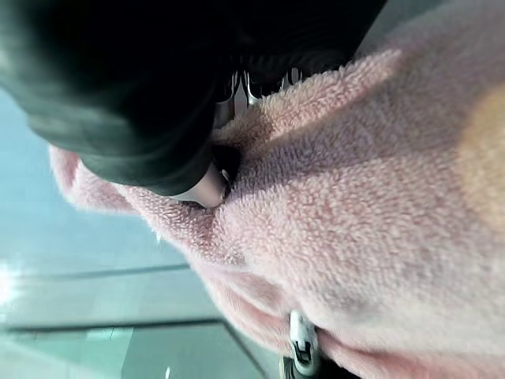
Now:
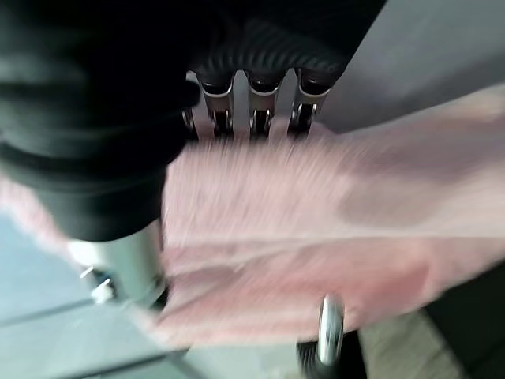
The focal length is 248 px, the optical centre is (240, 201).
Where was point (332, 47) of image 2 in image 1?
on the gripper
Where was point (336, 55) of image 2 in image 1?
on the gripper
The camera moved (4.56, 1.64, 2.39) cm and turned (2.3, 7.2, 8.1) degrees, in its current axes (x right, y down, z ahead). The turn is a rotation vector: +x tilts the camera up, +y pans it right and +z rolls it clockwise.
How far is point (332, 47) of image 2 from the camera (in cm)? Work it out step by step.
In image 1: it moves with the camera, so can't triangulate
Depth by eye ≈ 7.3 cm
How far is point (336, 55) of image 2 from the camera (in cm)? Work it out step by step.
In image 1: it moves with the camera, so can't triangulate
Depth by eye ≈ 7.6 cm
